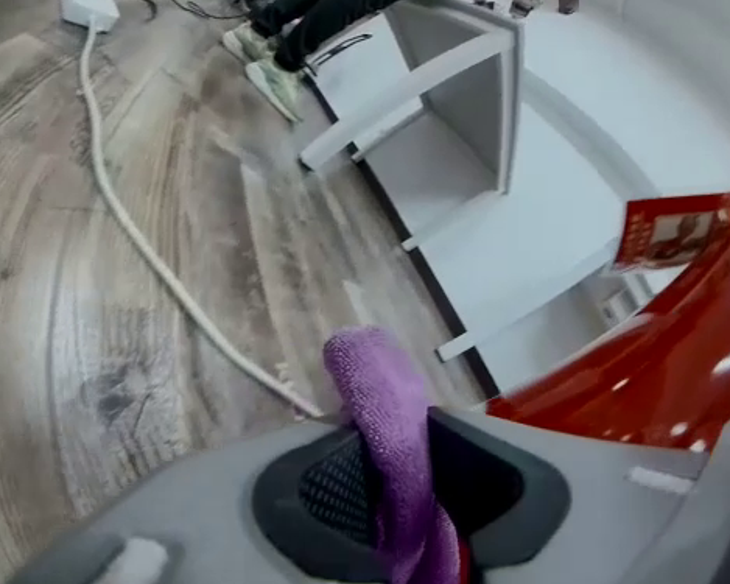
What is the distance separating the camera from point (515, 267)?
1.12 meters

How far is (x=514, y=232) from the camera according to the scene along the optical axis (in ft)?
3.75

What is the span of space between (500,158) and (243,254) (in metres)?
1.13

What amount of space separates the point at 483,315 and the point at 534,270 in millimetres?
381

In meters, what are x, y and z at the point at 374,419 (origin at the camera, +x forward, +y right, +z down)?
(0.087, 0.003, 0.051)

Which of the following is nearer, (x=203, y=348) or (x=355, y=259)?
(x=203, y=348)

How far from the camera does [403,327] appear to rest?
2.067 feet

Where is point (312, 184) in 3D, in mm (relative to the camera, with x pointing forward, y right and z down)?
(619, -150, -294)

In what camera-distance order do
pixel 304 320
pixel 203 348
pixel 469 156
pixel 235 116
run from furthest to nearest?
pixel 469 156 > pixel 235 116 > pixel 304 320 > pixel 203 348

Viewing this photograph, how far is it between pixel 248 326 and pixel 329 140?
0.59m

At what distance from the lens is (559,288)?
1.952 ft

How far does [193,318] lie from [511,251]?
137.4 centimetres

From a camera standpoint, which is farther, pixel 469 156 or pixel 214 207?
pixel 469 156

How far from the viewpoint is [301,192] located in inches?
20.65

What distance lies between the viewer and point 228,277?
231mm

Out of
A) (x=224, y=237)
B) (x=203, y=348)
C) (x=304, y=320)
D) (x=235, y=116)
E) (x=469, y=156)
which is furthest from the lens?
(x=469, y=156)

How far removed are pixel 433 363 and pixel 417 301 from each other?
32.8cm

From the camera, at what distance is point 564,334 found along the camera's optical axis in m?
0.95

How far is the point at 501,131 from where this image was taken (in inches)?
29.14

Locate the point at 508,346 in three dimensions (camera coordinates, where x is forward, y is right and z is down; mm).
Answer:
(1084, 749, 293)

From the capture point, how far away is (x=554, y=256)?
102.3 cm

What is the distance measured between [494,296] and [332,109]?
7.539 ft

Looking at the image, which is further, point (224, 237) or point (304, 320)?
point (304, 320)
